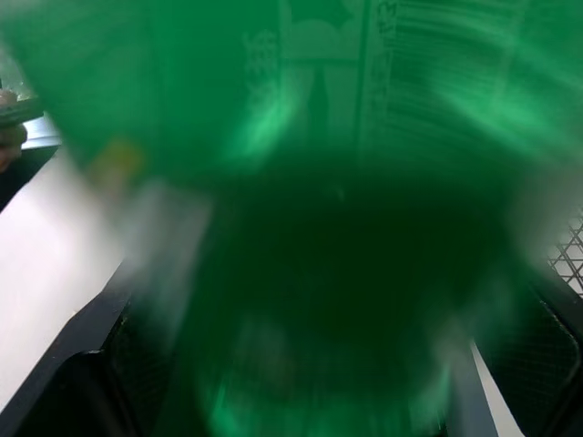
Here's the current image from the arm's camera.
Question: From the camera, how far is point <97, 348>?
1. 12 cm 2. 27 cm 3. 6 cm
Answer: 3

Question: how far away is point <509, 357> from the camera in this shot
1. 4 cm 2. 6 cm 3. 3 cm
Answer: 2

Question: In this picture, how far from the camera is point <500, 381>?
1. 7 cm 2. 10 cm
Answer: 1

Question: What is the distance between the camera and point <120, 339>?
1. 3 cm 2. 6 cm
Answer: 2

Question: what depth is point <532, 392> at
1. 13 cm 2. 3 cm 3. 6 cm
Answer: 3

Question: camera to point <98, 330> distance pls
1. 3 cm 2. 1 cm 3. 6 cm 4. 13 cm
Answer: 3

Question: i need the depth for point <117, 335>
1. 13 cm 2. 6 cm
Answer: 2

